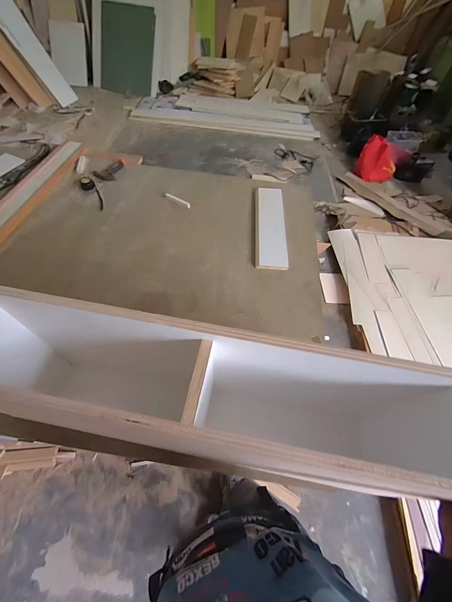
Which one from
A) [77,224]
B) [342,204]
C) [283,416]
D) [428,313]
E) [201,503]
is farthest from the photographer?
[342,204]

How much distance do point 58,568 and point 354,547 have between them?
1230 millimetres

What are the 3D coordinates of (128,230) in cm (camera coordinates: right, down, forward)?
(-38.8, -28.0, 101.4)

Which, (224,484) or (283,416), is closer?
(283,416)

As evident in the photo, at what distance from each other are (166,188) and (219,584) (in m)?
1.23

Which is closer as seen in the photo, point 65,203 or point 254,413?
point 254,413

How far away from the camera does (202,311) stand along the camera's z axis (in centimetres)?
81.7

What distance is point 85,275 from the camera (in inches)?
33.75

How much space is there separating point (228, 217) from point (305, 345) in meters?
0.82

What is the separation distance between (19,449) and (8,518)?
10.23 inches

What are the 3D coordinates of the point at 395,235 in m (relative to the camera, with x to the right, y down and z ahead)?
(1.547, -0.598, 2.316)

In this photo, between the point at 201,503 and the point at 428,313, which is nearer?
the point at 201,503

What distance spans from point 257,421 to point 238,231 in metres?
0.70

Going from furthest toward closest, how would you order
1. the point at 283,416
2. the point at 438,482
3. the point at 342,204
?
the point at 342,204, the point at 283,416, the point at 438,482

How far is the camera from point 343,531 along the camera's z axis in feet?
3.67

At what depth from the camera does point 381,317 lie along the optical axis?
1651 mm

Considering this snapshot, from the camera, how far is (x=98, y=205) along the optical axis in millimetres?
1066

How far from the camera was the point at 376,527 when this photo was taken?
1128 millimetres

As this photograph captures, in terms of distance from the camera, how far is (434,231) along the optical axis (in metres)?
2.21

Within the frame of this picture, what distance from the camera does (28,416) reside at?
0.58m

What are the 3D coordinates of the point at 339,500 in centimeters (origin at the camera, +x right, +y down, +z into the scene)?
(52.3, 91.7, 116.7)

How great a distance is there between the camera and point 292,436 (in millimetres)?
663

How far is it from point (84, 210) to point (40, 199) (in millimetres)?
196
